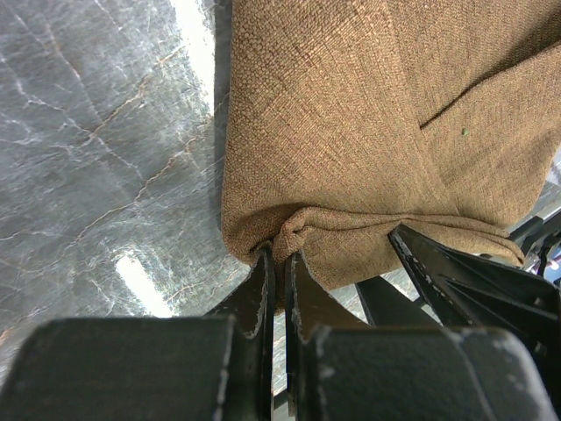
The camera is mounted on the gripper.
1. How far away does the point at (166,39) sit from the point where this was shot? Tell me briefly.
The distance from the camera to the point at (166,39) is 92 mm.
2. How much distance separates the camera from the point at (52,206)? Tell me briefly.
The estimated depth of the point at (52,206) from the camera is 101 mm.
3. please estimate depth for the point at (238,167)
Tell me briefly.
The estimated depth of the point at (238,167) from the camera is 121 mm.
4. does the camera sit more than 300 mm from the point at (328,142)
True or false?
false
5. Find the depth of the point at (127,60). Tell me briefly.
Measured from the camera, the point at (127,60) is 90 mm away.
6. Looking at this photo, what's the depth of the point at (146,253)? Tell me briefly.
The point at (146,253) has a depth from the camera of 128 mm.
